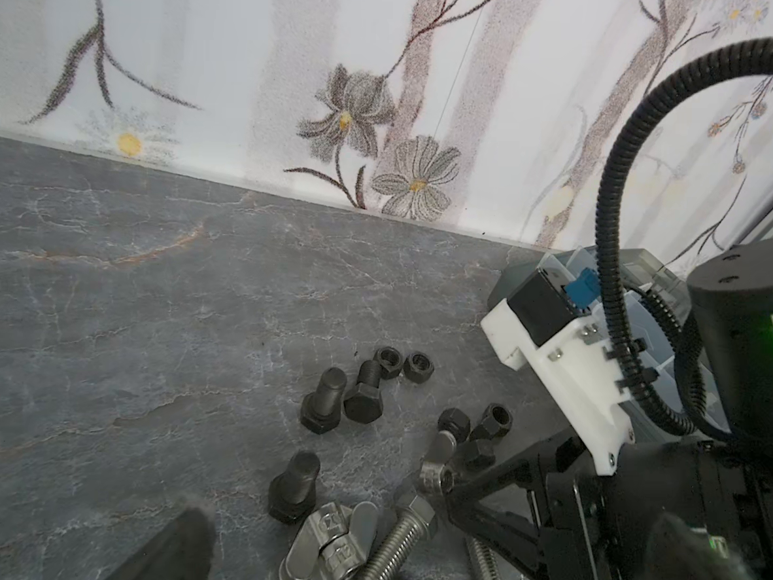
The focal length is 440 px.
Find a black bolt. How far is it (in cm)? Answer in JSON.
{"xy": [320, 404], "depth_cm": 26.9}
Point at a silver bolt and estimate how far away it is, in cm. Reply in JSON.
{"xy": [416, 516], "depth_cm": 24.4}
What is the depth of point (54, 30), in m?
0.347
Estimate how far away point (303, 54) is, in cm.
40.6
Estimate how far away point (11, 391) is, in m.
0.228
